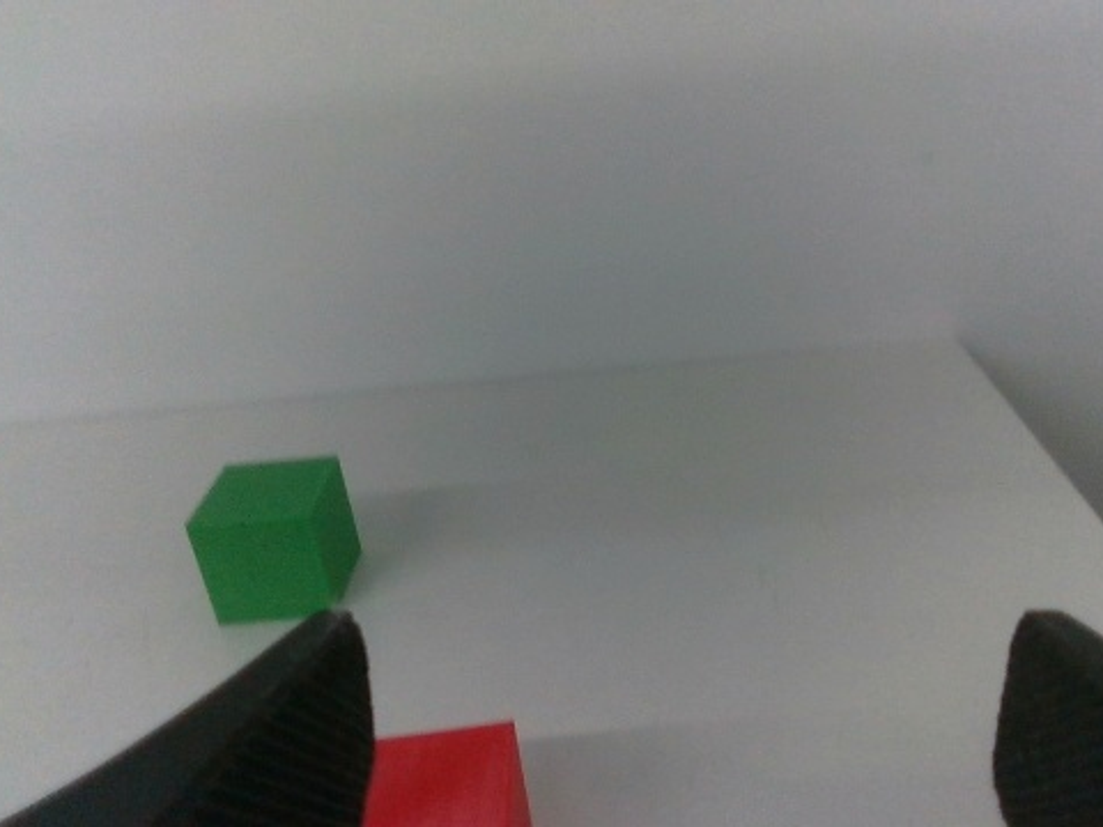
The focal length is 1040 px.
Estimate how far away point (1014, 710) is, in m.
0.115
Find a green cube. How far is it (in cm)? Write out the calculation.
Pixel: (274, 540)
Edges: (195, 559), (354, 519)
Size in pixels = √((354 − 195)² + (559 − 519)²) = 164 px
Real size ≈ 6.9 cm
Depth = focal length × real size ÷ size in pixels = 1040 × 6.9 ÷ 164 = 43.8 cm
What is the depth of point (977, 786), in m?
0.334
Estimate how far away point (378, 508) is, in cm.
53.7
